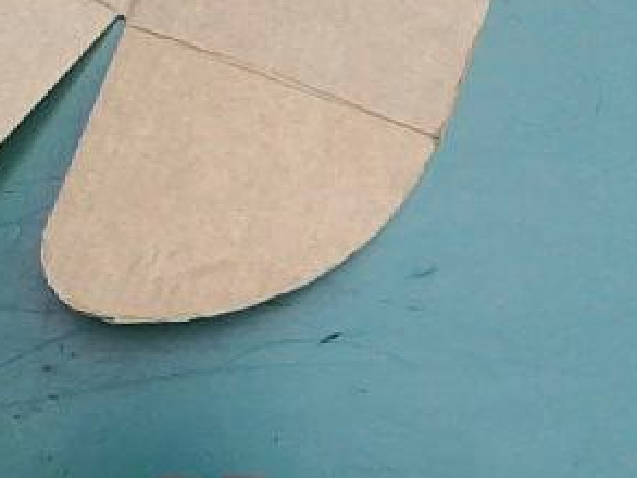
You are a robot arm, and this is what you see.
**Question:** Does the surface at 222,409 sit beyond the 0.1 meters mark from the camera? Write 1 for yes and 0 for no.
**Answer:** 1

**Question:** what depth is the surface at 294,22 at
[m] Tell me briefly.
**Answer:** Somewhere near 0.225 meters.

**Question:** what is distance of the surface at 405,72 to the camera
[m] Tell me briefly.
**Answer:** Maybe 0.226 meters.

**Question:** How far away from the viewer does the surface at 585,190 sit, in m? Tell me briefly.
**Answer:** Roughly 0.229 meters.

**Question:** Are the camera and the surface at 414,227 less than 0.33 meters apart? Write 1 for yes and 0 for no.
**Answer:** 1

